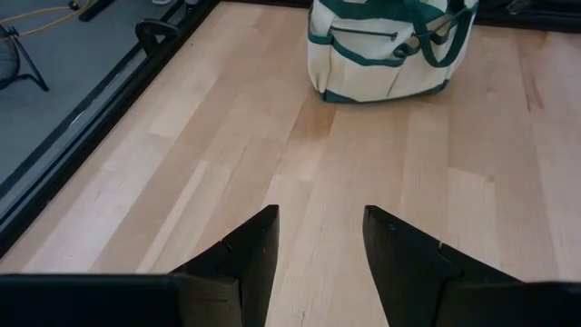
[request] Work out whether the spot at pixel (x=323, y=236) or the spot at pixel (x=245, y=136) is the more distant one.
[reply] spot at pixel (x=245, y=136)
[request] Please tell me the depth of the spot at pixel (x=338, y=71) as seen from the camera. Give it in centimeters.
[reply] 35.4
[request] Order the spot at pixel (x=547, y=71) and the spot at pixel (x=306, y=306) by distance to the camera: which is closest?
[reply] spot at pixel (x=306, y=306)
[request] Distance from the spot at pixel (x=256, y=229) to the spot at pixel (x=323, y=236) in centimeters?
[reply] 22.2
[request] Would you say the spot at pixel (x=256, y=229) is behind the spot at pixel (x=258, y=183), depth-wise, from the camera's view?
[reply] no
